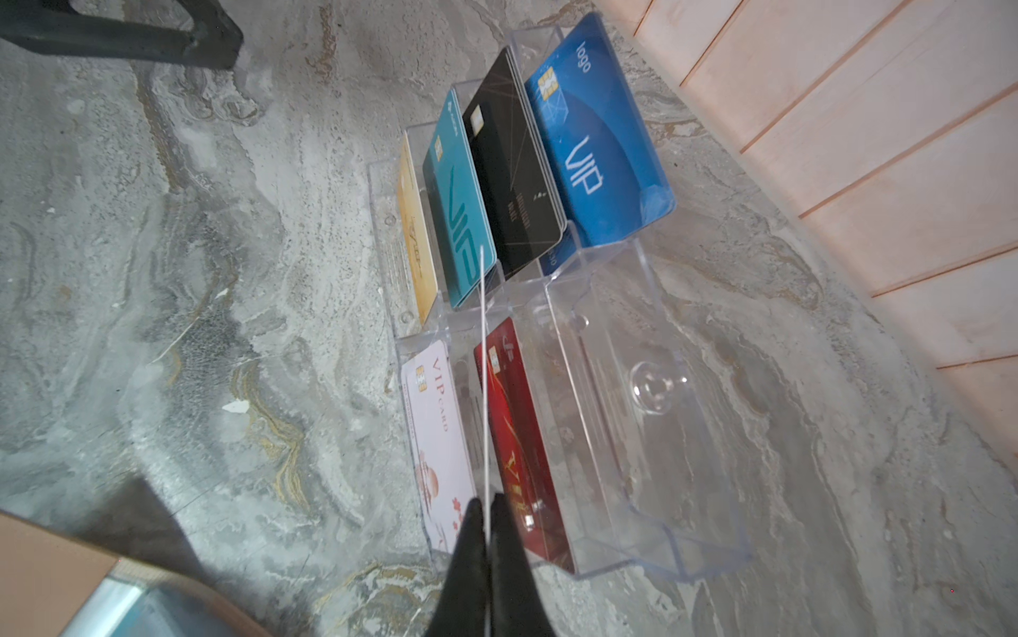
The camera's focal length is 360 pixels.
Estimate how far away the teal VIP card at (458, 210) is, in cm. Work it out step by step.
True size ≈ 8.8 cm
Opposite edges: (439, 118), (474, 286)
Apparent size = √((474 − 439)² + (286 − 118)²) = 172 px
Depth = focal length × true size / apparent size = 360 × 8.8 / 172 = 18.4 cm
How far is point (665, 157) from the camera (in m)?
0.270
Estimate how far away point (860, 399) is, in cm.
23.2
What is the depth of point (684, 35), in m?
0.301
